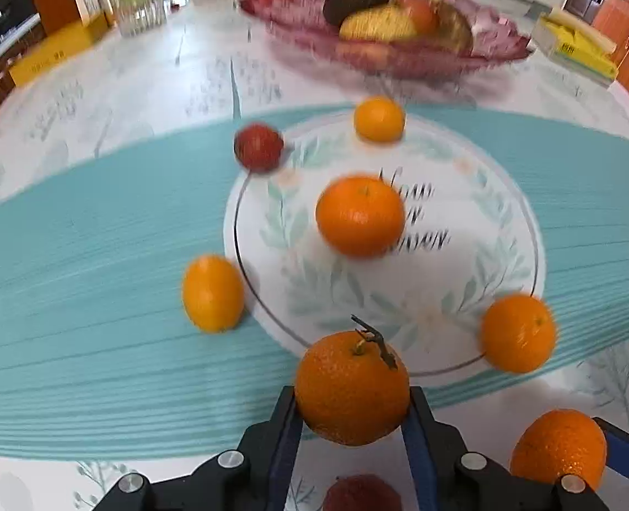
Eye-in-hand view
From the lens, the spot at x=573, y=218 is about 20.6 cm away.
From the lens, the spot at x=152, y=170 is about 22.4 cm away.
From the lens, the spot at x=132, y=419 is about 14.0 cm away.
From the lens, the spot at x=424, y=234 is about 19.3 cm away.
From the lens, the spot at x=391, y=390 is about 9.6 cm away.
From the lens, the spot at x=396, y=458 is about 13.2 cm away.
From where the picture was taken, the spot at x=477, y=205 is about 20.6 cm away.
